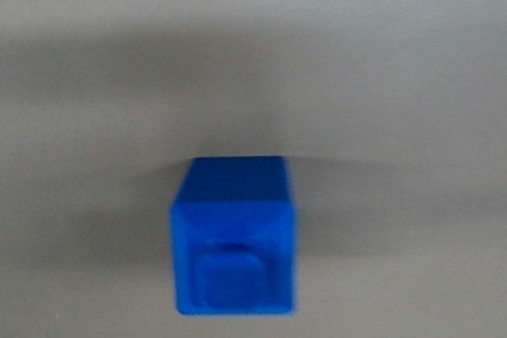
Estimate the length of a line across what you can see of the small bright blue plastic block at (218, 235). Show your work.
Real span ≈ 4.5 cm
Opposite edges: (171, 235), (294, 235)
Span in the image = 294 − 171 = 123 px
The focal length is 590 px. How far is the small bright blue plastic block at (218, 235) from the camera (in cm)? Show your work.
Depth = focal length × real span ÷ span in the image = 590 × 4.5 ÷ 123 = 21.6 cm
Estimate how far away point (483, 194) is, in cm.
27.8
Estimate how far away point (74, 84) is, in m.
0.274
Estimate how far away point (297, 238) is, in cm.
28.5
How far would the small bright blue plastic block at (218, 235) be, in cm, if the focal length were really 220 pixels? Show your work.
Depth = focal length × real span ÷ span in the image = 220 × 4.5 ÷ 123 = 8.0 cm
